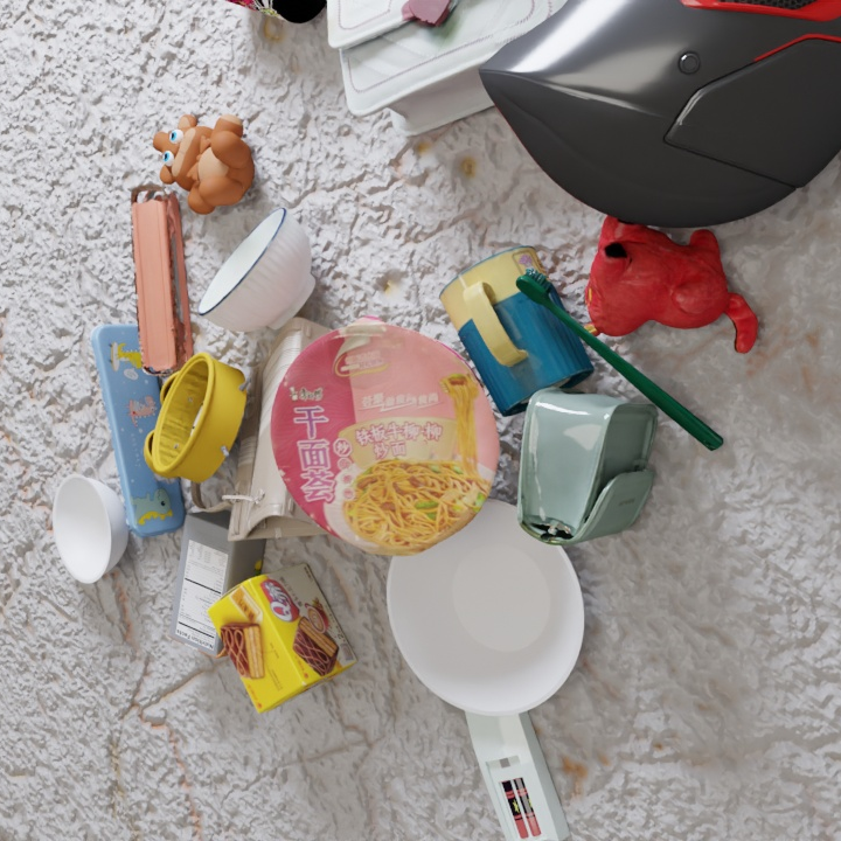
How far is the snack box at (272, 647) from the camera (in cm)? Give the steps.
Opposite edges: (249, 577), (308, 689)
Actual size ≈ 11.2 cm
Size in the image = √((308 − 249)² + (689 − 577)²) = 127 px
Focal length ≈ 1070 px
Distance = focal length × actual size ÷ size in the image = 1070 × 11.2 ÷ 127 = 94.4 cm
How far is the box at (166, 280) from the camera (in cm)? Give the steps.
Opposite edges: (150, 185), (167, 375)
Actual size ≈ 18.5 cm
Size in the image = √((167 − 150)² + (375 − 185)²) = 191 px
Distance = focal length × actual size ÷ size in the image = 1070 × 18.5 ÷ 191 = 103.6 cm
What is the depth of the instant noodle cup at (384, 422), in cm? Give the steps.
Opposite edges: (384, 322), (384, 555)
Actual size ≈ 18.1 cm
Size in the image = 555 − 322 = 233 px
Distance = focal length × actual size ÷ size in the image = 1070 × 18.1 ÷ 233 = 83.1 cm
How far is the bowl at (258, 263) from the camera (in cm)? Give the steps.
Opposite edges: (296, 216), (209, 322)
Actual size ≈ 11.9 cm
Size in the image = √((296 − 209)² + (322 − 216)²) = 137 px
Distance = focal length × actual size ÷ size in the image = 1070 × 11.9 ÷ 137 = 92.9 cm
